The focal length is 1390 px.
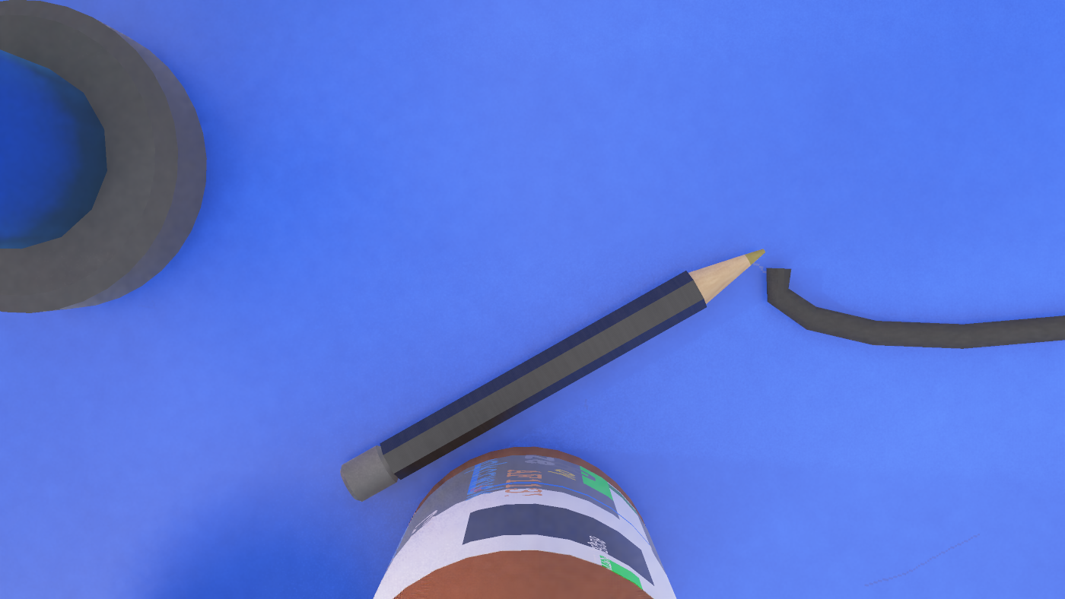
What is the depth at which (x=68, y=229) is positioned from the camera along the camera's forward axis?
0.304m

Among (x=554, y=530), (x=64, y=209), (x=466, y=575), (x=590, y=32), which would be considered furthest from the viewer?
(x=590, y=32)

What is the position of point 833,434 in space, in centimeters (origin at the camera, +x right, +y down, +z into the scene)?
(7.4, 3.3, 34.1)

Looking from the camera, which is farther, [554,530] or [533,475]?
[533,475]

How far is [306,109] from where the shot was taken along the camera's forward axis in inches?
13.33

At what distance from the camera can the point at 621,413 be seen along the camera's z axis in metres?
0.341

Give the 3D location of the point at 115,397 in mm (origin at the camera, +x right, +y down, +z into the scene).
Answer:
(-102, 24, 341)

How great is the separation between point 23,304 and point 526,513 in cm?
13.0

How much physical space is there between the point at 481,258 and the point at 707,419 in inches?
2.68

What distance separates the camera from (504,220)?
33.9 cm

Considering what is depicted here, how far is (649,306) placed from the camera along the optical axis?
330 millimetres

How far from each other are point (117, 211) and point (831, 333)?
0.168 metres

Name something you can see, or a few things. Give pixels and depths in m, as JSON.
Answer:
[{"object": "pencil", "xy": [539, 377], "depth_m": 0.331}]

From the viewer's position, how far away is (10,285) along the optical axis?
0.305 metres

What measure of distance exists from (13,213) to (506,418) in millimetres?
124

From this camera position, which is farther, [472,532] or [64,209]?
[64,209]

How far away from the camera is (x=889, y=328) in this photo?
0.334 m

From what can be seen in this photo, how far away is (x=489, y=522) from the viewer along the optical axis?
0.246 m
